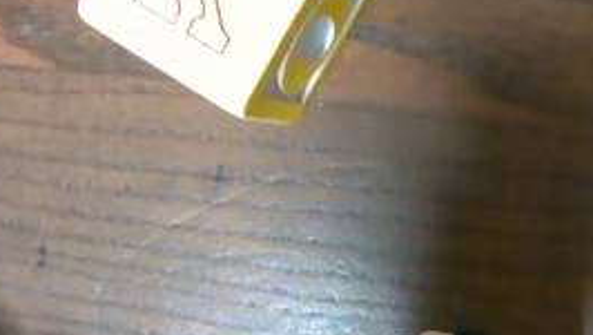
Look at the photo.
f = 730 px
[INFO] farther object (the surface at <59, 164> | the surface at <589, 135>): surface at <59, 164>
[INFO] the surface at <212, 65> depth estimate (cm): 10.6
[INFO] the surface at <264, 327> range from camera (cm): 13.6
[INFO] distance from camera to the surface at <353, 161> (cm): 13.1
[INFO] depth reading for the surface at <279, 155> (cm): 13.5
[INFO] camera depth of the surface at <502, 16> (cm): 12.3
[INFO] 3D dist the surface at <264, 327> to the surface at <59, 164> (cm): 5.0
